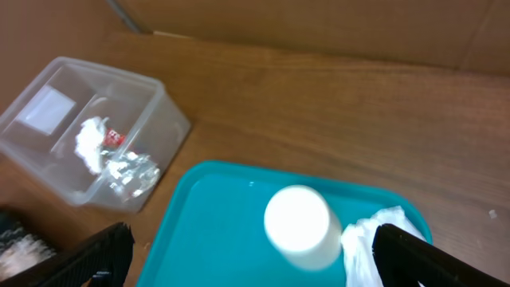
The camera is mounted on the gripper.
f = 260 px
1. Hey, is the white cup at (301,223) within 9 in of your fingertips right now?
yes
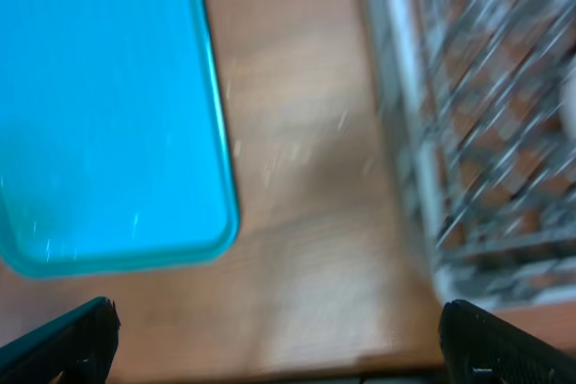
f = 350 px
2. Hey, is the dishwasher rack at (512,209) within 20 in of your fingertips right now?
yes
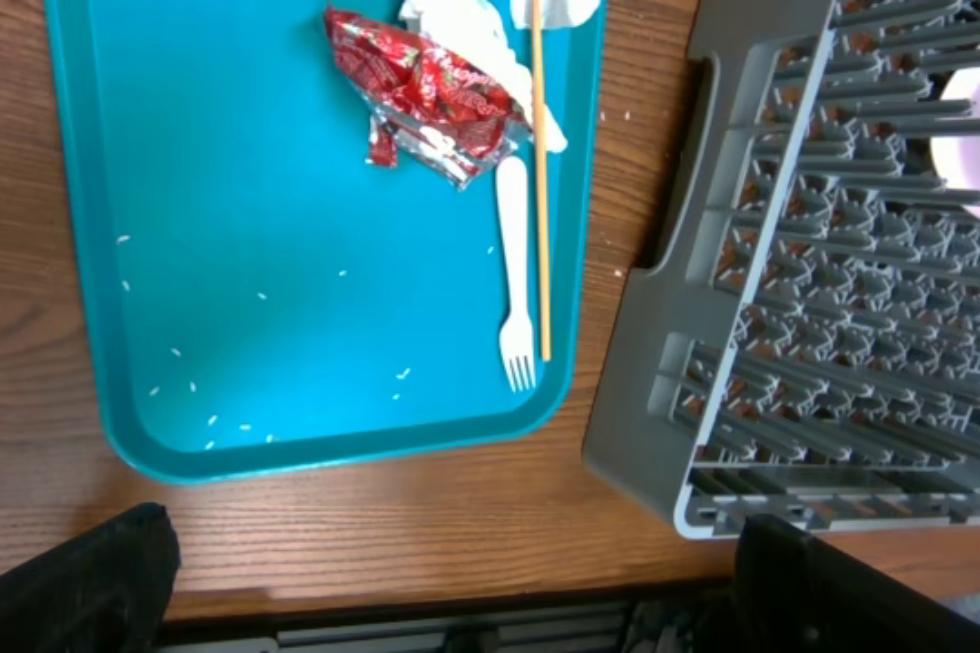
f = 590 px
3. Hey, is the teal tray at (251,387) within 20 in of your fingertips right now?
yes
